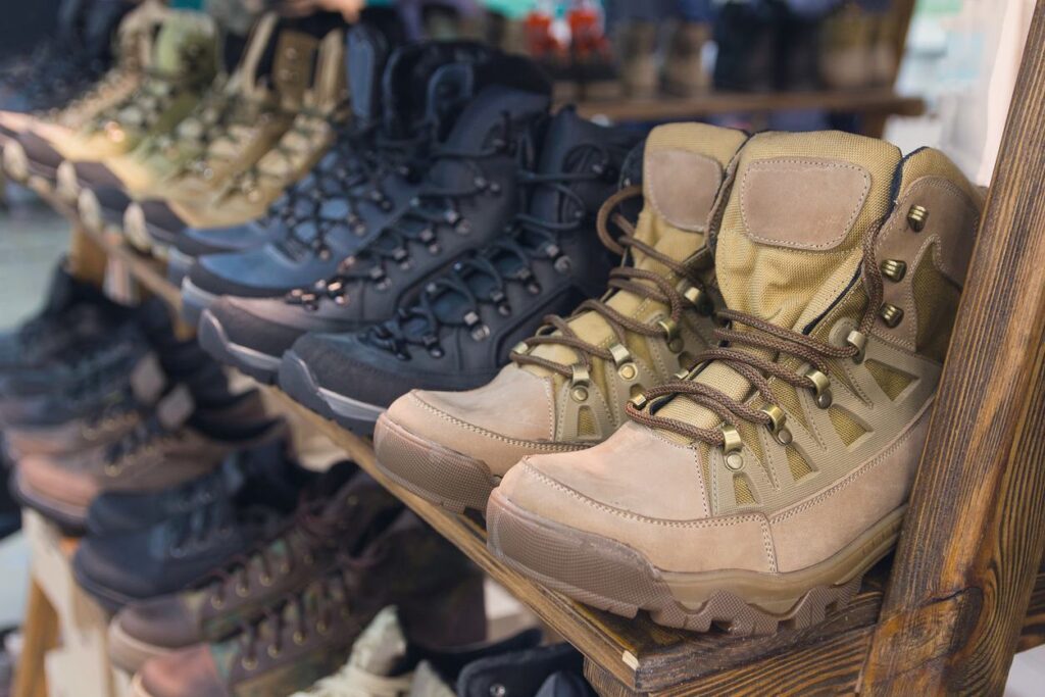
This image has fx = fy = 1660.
distance camera to the rubber outsole @ <652, 585>: 65.5 cm
Euclidean the black shoelace @ <492, 269>–the boot shoelace @ <758, 371>: 20.2 cm
far object the tan hiking boot @ <772, 403> vs the black shoelace @ <492, 269>: the black shoelace
grip width for the tan hiking boot @ <772, 403>: 10.4 cm
